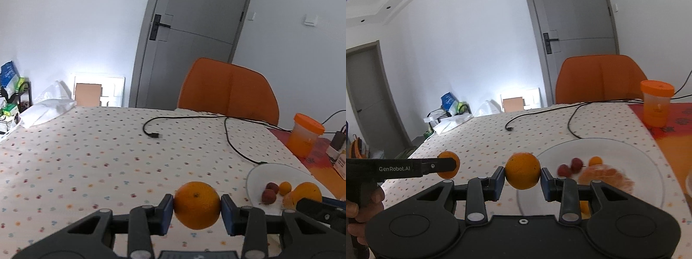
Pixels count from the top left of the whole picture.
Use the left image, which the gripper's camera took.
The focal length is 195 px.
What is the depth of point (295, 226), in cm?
7.6
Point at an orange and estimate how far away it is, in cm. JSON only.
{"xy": [196, 205], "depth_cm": 13.4}
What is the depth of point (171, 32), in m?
1.408
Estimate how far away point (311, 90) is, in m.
0.937
